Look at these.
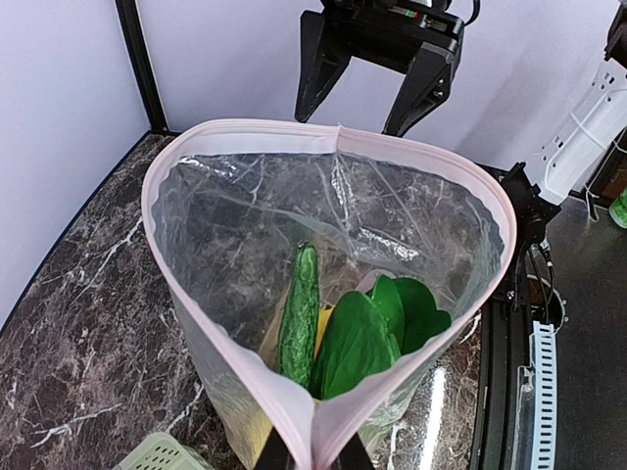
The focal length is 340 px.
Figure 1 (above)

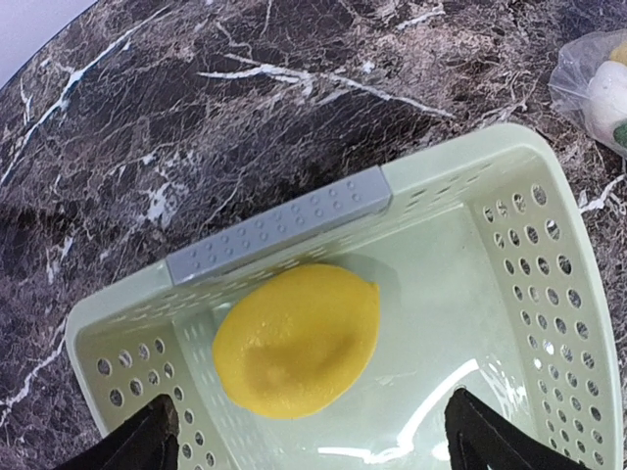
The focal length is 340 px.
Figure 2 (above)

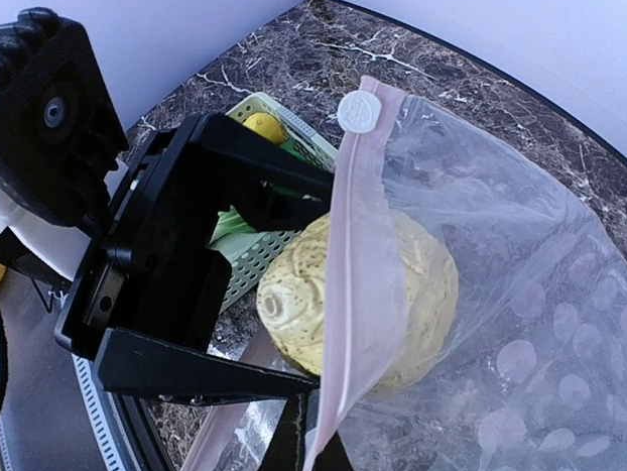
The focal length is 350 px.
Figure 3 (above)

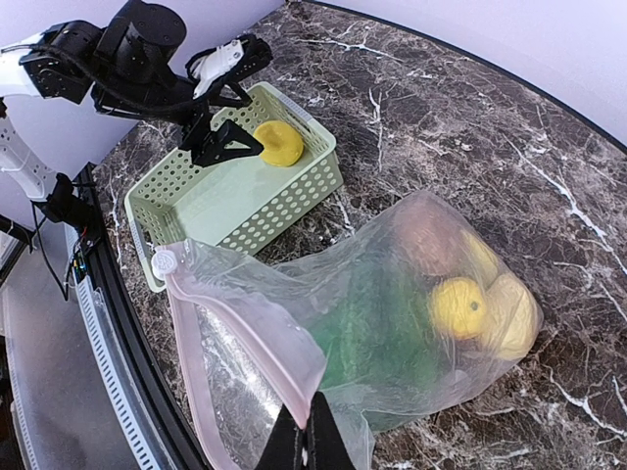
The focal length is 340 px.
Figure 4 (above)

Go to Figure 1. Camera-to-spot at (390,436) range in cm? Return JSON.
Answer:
{"answer_cm": 32.5}
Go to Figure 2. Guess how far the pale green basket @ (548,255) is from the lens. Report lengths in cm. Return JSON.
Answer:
{"answer_cm": 11.4}
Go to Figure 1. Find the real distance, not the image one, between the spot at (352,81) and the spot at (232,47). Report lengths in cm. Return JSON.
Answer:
{"answer_cm": 24.0}
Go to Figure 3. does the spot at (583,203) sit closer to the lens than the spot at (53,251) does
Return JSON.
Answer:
{"answer": false}
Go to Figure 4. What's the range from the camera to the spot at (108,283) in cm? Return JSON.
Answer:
{"answer_cm": 54.2}
